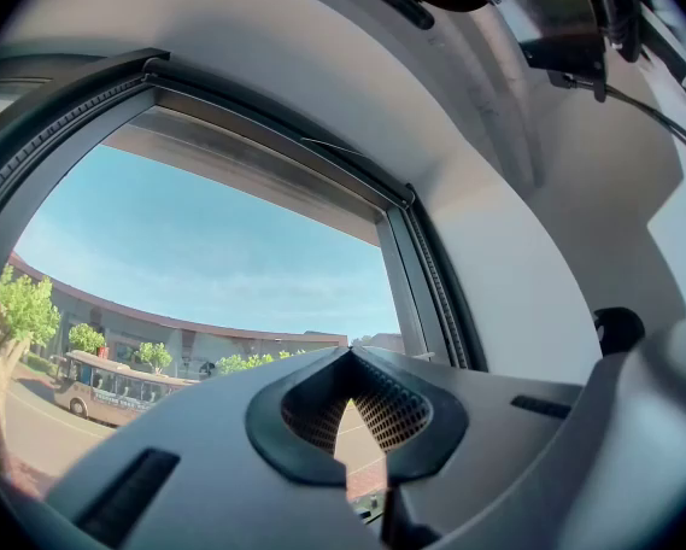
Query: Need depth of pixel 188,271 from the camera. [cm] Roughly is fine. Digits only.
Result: 29
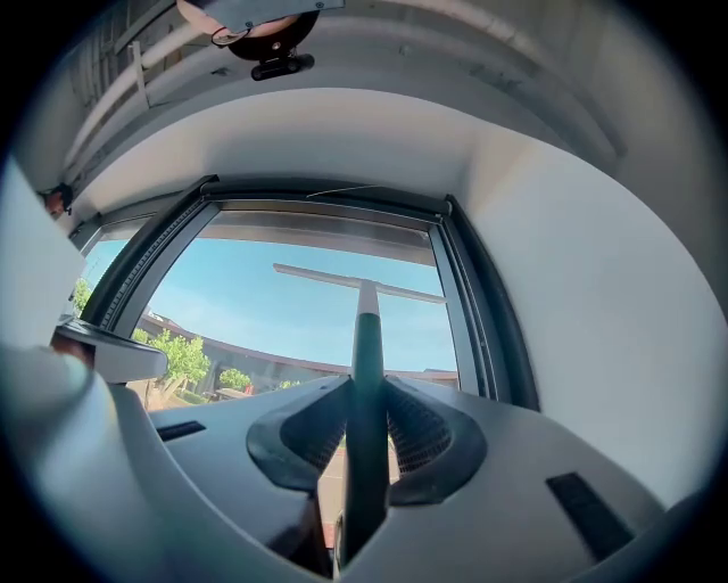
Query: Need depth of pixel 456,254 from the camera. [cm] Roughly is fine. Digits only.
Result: 37
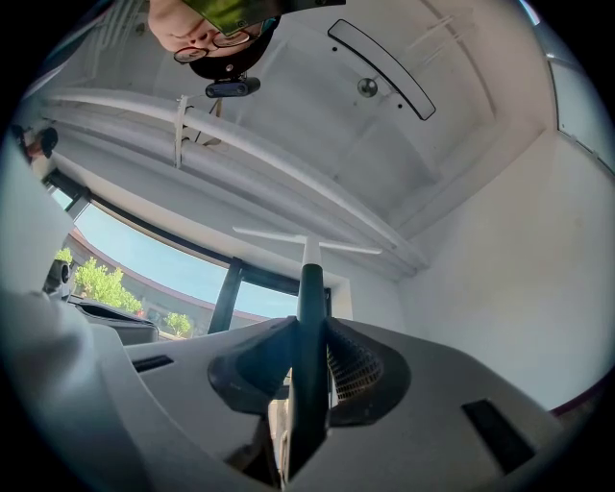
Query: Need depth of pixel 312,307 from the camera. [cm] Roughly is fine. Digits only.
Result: 11
